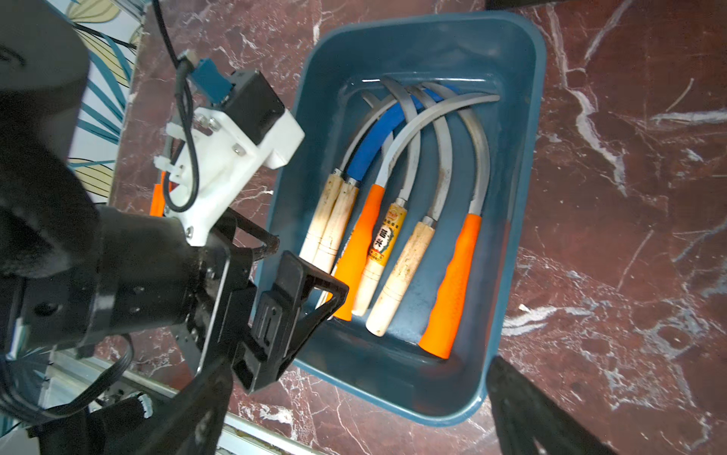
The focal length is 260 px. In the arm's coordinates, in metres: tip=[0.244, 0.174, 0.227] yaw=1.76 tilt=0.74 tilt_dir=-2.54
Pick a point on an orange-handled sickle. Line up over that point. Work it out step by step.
Orange-handled sickle: pixel (445, 316)
Spot straight below the gripper: (421, 309)
Gap right in the image ≈ 0.026 m
Gap up in the image ≈ -0.004 m
Image right, in the arm's axes = (cos(yaw), sin(yaw)) = (cos(1.76), sin(1.76)) = (-0.188, 0.982)
Image up, in the arm's axes = (-sin(yaw), cos(yaw)) = (-0.982, -0.188)
Move = gap right × image right + gap up × image up = 0.026 × (-0.188, 0.982) + (-0.004) × (-0.982, -0.188) = (-0.001, 0.026) m
New position = tip + move = (0.244, 0.174) + (-0.001, 0.026) = (0.243, 0.200) m
Length of the move = √((-0.001)² + 0.026²) = 0.026 m
Lined up already (within 0.02 m)? 0.026 ≥ 0.02, so no
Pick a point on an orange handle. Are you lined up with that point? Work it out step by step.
Orange handle: pixel (437, 340)
Spot straight below the gripper: (421, 309)
Gap right in the image ≈ 0.017 m
Gap up in the image ≈ -0.026 m
Image right, in the arm's axes = (cos(yaw), sin(yaw)) = (cos(1.76), sin(1.76)) = (-0.188, 0.982)
Image up, in the arm's axes = (-sin(yaw), cos(yaw)) = (-0.982, -0.188)
Move = gap right × image right + gap up × image up = 0.017 × (-0.188, 0.982) + (-0.026) × (-0.982, -0.188) = (0.022, 0.022) m
New position = tip + move = (0.244, 0.174) + (0.022, 0.022) = (0.266, 0.196) m
Length of the move = √(0.022² + 0.022²) = 0.031 m
Lined up (within 0.02 m)? 0.031 ≥ 0.02, so no
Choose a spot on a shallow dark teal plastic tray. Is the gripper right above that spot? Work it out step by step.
Shallow dark teal plastic tray: pixel (481, 51)
Spot straight below the gripper: (421, 309)
Gap right in the image ≈ 0.079 m
Gap up in the image ≈ 0.257 m
Image right, in the arm's axes = (cos(yaw), sin(yaw)) = (cos(1.76), sin(1.76)) = (-0.188, 0.982)
Image up, in the arm's axes = (-sin(yaw), cos(yaw)) = (-0.982, -0.188)
Move = gap right × image right + gap up × image up = 0.079 × (-0.188, 0.982) + 0.257 × (-0.982, -0.188) = (-0.267, 0.029) m
New position = tip + move = (0.244, 0.174) + (-0.267, 0.029) = (-0.023, 0.203) m
Length of the move = √((-0.267)² + 0.029²) = 0.269 m
Lined up (within 0.02 m)? 0.269 ≥ 0.02, so no
